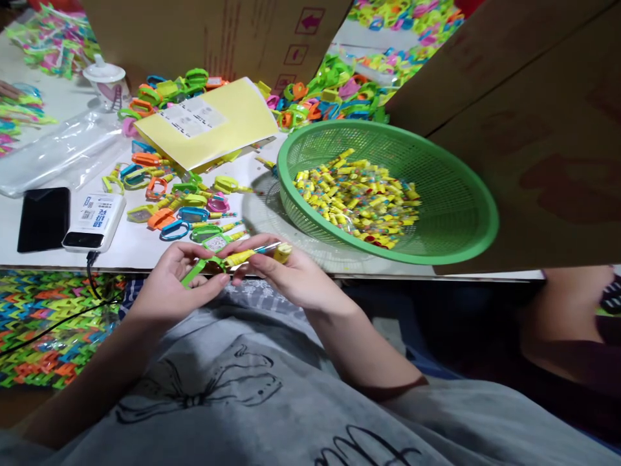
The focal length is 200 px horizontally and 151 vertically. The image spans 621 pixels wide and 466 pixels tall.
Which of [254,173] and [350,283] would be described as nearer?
[254,173]

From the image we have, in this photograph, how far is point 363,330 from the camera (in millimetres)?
255

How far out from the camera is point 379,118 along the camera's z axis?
2.193 feet

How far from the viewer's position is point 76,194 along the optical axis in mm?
252

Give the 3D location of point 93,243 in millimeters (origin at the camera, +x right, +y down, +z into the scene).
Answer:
(-330, 23, 219)

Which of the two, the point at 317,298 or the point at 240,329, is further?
the point at 240,329

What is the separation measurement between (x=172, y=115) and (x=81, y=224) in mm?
382

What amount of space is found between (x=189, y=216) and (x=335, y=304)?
0.932ft

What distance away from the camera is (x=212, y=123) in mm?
407

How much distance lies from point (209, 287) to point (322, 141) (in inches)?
21.38

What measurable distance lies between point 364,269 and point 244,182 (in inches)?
13.48

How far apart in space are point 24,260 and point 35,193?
183 millimetres

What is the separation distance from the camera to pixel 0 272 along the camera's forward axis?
0.342 metres

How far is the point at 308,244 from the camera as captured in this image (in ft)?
1.468

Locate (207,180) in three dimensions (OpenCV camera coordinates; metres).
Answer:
(-0.213, -0.157, 0.403)

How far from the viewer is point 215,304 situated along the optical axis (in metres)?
0.368

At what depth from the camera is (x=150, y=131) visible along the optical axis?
37.8cm

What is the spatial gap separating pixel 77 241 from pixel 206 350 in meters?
0.298

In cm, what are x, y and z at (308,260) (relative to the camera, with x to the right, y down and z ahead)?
(-0.3, 3.6, 21.4)

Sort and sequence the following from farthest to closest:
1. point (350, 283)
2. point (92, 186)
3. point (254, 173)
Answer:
point (350, 283) → point (254, 173) → point (92, 186)

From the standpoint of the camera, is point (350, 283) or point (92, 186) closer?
point (92, 186)

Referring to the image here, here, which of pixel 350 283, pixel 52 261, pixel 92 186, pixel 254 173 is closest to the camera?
pixel 52 261

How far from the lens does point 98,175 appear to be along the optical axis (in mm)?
284
